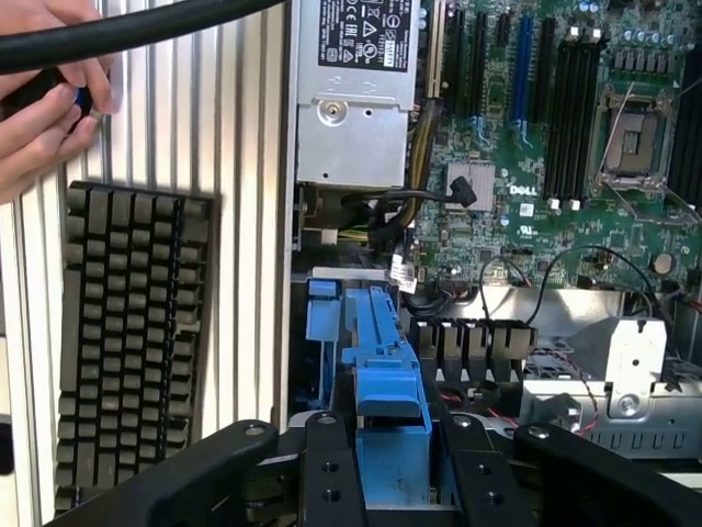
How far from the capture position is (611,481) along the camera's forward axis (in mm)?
85

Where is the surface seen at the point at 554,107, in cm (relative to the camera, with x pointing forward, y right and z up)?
(39.8, 18.9, 15.0)

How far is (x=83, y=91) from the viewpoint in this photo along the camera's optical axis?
0.365 m

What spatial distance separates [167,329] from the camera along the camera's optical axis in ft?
1.295

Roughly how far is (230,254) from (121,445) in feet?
0.689

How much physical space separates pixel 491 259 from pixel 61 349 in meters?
0.406

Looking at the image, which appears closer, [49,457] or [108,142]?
[108,142]

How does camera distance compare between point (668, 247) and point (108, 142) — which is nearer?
point (108, 142)

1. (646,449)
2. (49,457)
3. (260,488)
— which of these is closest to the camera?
(260,488)

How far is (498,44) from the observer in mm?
385

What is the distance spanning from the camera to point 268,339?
1.404 feet

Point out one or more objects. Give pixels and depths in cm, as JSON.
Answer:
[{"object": "disk", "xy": [384, 380], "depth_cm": 12.0}, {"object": "keyboard", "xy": [133, 329], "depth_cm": 39.5}]

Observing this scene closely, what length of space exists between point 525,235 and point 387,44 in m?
0.250

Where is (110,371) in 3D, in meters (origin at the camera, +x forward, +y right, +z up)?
(0.399, -0.224, -0.096)

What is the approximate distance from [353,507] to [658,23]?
0.505 m

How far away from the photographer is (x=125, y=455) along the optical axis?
407 mm

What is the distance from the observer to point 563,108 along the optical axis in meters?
0.398

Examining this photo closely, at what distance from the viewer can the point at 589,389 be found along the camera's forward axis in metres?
0.330
